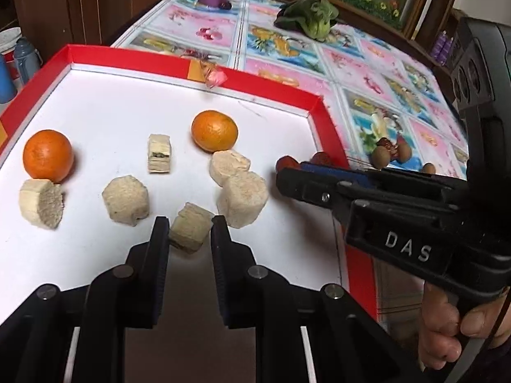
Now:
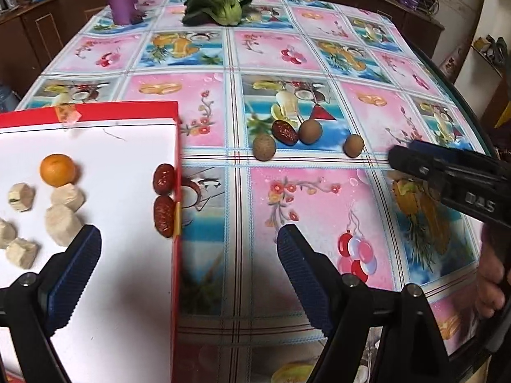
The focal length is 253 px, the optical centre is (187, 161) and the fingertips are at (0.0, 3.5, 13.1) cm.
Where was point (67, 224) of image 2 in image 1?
[264, 197]
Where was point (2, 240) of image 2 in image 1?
[139, 211]
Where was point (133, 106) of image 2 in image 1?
[277, 87]
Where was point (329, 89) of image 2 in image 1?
[403, 122]
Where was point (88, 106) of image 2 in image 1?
[233, 72]
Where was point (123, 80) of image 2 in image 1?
[236, 59]
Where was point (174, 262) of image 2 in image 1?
[345, 250]
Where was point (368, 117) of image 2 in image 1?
[429, 153]
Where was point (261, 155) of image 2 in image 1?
[380, 164]
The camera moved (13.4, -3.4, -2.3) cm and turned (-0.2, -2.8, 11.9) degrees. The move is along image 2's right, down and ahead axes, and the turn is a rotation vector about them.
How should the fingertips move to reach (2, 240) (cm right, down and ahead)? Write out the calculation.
In image 1: (139, 211)
Lens distortion: too large to triangulate
Depth by eye ≈ 15.4 cm
Right of the camera ≈ -14.8 cm
Down from the camera ≈ 6.4 cm
From the fingertips = (right, down, depth) − fingertips = (-14.8, 6.4, 15.4) − (0.0, 3.5, 13.1) = (-14.8, 2.9, 2.3) cm
Between the fingers? no
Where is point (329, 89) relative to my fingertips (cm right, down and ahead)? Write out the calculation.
In image 1: (403, 122)
Lens distortion: too large to triangulate
Depth by eye ≈ 27.9 cm
Right of the camera ≈ 18.2 cm
Down from the camera ≈ -9.2 cm
From the fingertips = (right, down, depth) − fingertips = (18.2, -9.2, 27.9) − (0.0, 3.5, 13.1) = (18.2, -12.7, 14.8) cm
Between the fingers? no
